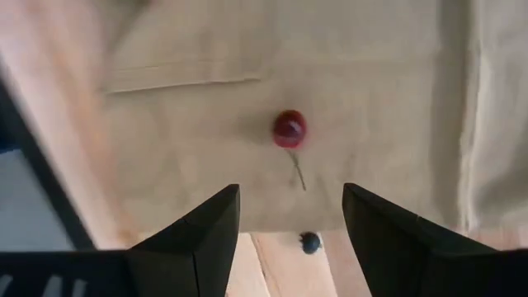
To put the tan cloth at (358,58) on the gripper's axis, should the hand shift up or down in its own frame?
In the tool frame, the vertical direction toward the tan cloth at (358,58) is up.

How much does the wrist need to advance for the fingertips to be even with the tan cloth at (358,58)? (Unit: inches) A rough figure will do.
The tan cloth at (358,58) is 3 inches ahead.

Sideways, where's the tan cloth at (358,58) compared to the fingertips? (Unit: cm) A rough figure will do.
Looks like 4 centimeters to the right.

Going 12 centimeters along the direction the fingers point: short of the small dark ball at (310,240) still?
no

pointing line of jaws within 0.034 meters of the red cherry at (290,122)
yes

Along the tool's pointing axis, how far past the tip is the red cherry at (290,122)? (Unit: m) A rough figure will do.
0.06 meters in the pointing direction.

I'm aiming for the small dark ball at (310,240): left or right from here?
Looks like right.

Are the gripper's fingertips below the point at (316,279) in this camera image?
No.

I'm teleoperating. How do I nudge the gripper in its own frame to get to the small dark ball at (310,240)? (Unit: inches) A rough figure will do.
The gripper should go 1 inch to the right, 3 inches down and 2 inches forward.

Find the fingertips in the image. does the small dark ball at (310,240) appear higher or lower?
The small dark ball at (310,240) is lower in the image.

